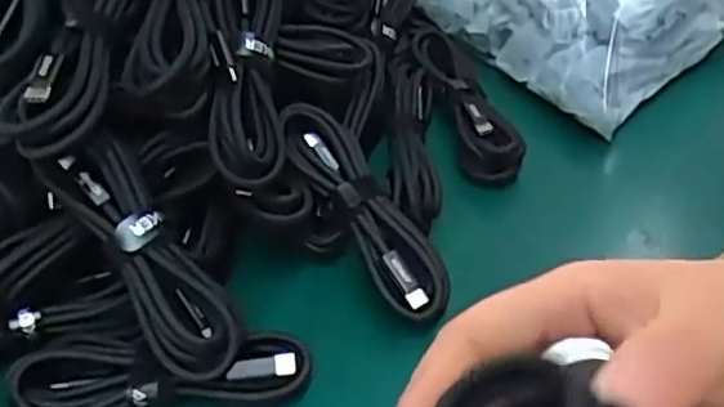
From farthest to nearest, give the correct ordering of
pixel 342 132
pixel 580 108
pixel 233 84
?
pixel 580 108
pixel 342 132
pixel 233 84

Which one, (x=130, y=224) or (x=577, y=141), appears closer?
(x=130, y=224)

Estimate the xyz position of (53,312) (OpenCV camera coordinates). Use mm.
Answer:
(-126, 44, 308)

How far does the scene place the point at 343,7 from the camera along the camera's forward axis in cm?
39.3

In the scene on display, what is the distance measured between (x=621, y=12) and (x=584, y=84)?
42mm

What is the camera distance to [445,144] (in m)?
0.395

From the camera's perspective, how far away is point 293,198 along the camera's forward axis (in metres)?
0.324

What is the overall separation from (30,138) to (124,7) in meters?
0.079

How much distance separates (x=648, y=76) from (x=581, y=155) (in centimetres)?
6.3

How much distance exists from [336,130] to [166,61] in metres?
0.085

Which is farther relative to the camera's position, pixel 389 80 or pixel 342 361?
pixel 389 80

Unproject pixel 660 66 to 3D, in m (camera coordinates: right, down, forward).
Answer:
(0.166, -0.076, 0.420)

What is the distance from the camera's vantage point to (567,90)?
39.6 cm

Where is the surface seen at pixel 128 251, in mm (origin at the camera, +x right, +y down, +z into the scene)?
(-89, 18, 288)

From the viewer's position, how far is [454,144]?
0.391 m

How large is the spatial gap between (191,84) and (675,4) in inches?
10.24

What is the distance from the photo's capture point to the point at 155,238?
28.9 centimetres

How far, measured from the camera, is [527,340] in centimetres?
19.9

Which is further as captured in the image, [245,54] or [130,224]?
[245,54]

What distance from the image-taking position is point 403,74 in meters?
0.408

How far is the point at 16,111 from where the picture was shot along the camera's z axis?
0.268 metres

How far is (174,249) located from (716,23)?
0.332 meters

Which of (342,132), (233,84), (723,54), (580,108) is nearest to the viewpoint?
(233,84)
